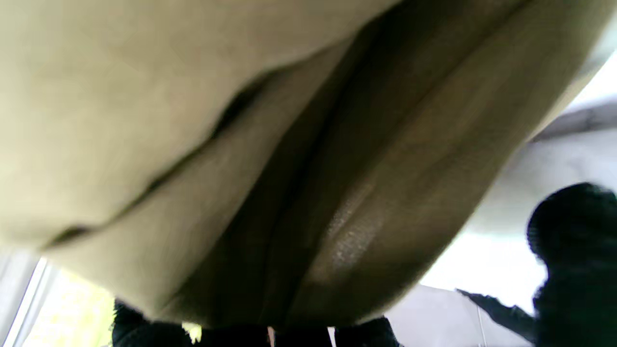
Judging by eye, pixel column 449, row 315 is 70 cm from the camera.
Judging by eye, pixel column 41, row 298 is 37 cm from the camera.
Judging by eye, pixel column 469, row 321 is 73 cm from the camera.
